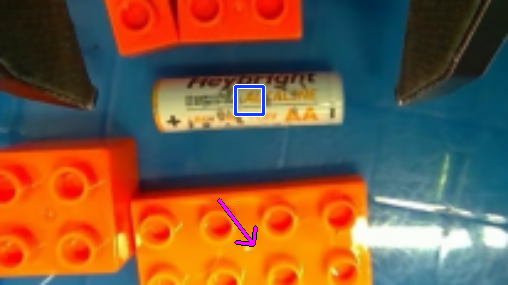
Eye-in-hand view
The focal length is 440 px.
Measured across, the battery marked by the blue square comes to 0.013 m.
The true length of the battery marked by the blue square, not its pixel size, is 0.046 m.
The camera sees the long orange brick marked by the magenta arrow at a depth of 0.114 m.
